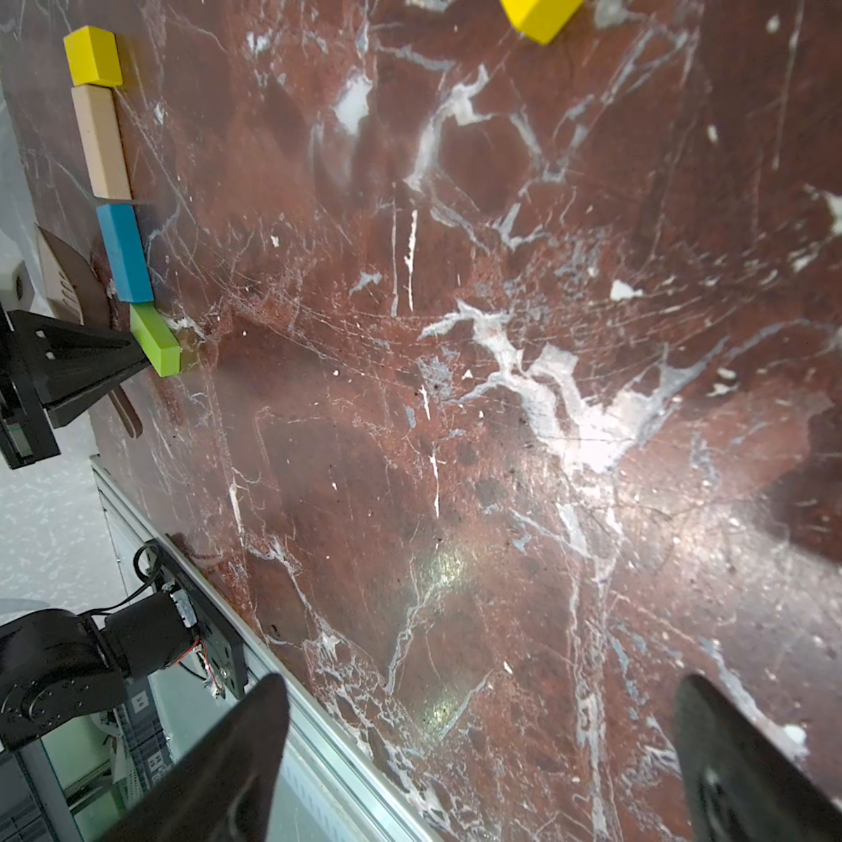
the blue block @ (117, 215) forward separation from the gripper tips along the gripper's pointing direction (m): 0.275
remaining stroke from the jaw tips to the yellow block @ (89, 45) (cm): 27.0
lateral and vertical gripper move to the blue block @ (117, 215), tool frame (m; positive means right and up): [-0.244, 0.063]
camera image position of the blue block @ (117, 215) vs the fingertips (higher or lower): higher
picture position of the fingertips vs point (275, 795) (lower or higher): higher
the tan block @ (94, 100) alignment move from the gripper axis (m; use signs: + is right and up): [-0.241, 0.124]
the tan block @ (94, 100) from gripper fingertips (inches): 15.4
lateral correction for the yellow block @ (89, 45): left
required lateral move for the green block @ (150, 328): left
